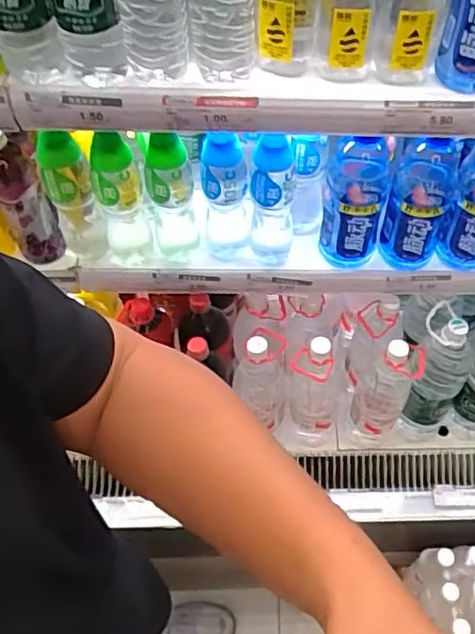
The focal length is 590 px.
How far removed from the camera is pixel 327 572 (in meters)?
0.29

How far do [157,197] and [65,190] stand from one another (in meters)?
0.12

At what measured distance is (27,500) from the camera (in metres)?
0.35

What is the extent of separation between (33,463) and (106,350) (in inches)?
3.34

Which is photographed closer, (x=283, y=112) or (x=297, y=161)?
(x=283, y=112)

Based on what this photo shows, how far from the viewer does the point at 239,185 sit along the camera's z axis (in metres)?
0.80

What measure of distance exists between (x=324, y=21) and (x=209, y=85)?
0.481 ft

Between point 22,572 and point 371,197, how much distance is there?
1.970 ft

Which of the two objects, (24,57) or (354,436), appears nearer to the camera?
(24,57)

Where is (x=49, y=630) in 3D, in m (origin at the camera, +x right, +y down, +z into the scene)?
(-0.114, 0.192, 0.377)

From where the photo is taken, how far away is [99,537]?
46.7 centimetres

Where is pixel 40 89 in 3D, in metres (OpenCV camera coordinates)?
(-0.208, -0.243, 0.651)

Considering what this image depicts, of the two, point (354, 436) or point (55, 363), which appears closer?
point (55, 363)

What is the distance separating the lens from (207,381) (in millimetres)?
411

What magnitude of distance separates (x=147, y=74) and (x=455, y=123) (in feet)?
1.13

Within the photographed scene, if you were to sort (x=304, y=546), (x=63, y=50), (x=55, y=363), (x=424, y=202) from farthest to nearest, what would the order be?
(x=424, y=202) → (x=63, y=50) → (x=55, y=363) → (x=304, y=546)

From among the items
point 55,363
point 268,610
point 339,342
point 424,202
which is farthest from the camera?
point 268,610

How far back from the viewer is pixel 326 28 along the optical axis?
65.1cm

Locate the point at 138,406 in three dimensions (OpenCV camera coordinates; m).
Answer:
(-0.065, 0.060, 0.403)

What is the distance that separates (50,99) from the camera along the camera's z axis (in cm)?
65.3

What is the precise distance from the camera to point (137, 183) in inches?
31.56

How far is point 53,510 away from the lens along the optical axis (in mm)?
388

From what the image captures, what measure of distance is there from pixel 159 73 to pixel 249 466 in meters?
0.48
